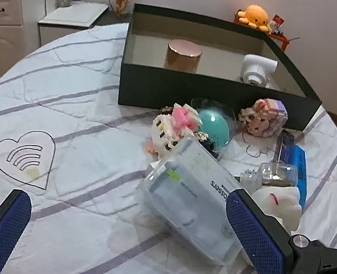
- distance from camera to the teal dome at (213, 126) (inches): 9.4
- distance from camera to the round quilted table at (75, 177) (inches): 7.4
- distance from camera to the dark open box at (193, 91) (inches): 10.2
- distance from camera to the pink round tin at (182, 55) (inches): 10.8
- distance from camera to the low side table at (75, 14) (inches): 43.1
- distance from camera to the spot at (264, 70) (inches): 12.8
